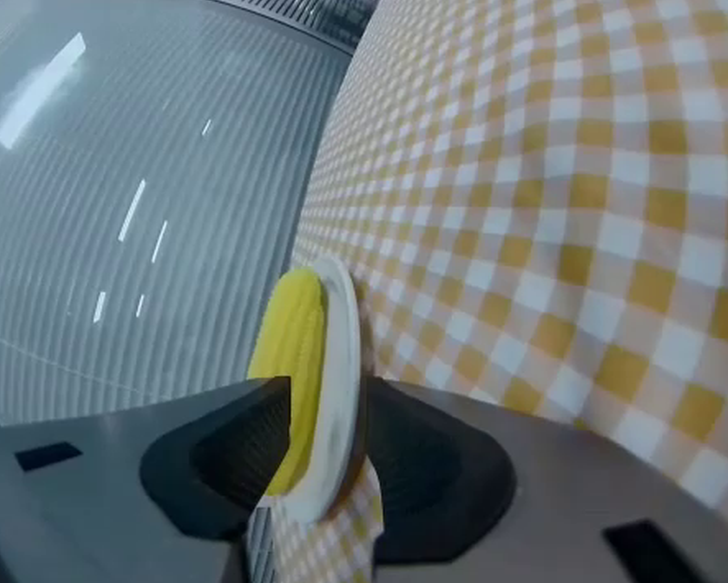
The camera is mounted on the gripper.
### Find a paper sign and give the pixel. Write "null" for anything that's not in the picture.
null

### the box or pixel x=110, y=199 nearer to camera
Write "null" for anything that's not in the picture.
null

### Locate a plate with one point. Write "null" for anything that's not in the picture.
x=337, y=332

